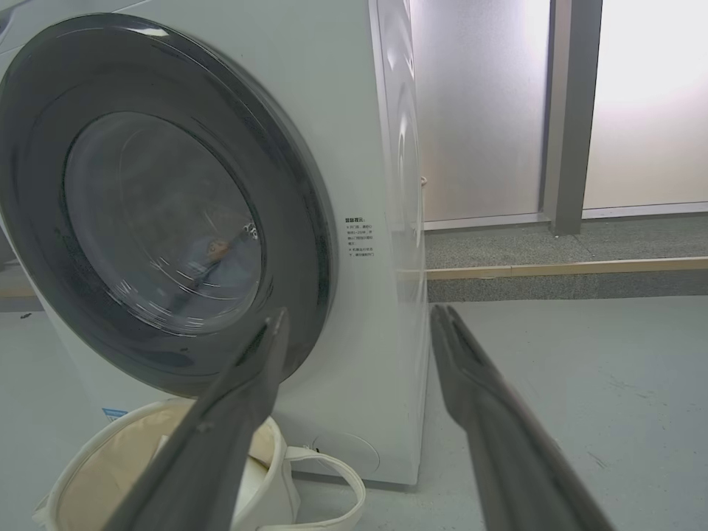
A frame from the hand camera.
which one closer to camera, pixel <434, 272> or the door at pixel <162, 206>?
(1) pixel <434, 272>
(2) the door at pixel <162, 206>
(2) the door at pixel <162, 206>

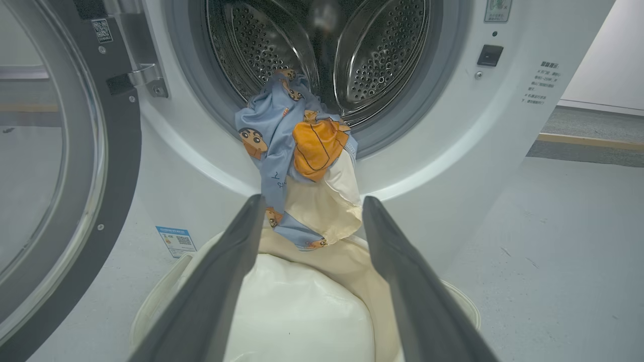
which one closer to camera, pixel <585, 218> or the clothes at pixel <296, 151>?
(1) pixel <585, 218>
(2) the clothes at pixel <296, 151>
(2) the clothes at pixel <296, 151>

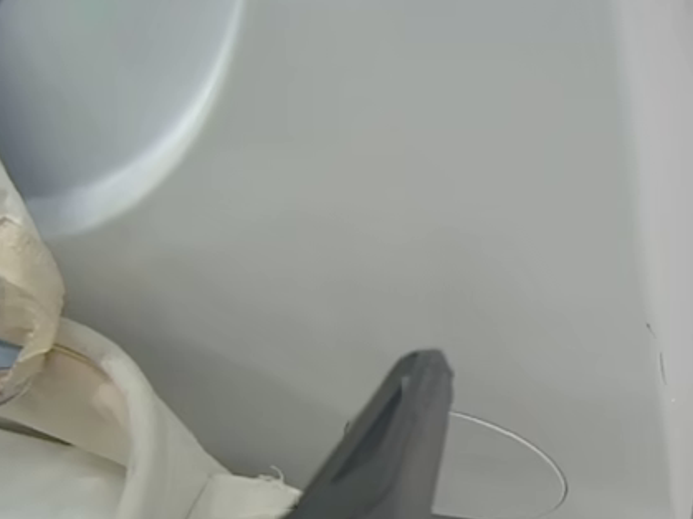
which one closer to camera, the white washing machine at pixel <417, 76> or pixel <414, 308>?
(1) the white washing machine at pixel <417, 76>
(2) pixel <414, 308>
(1) the white washing machine at pixel <417, 76>

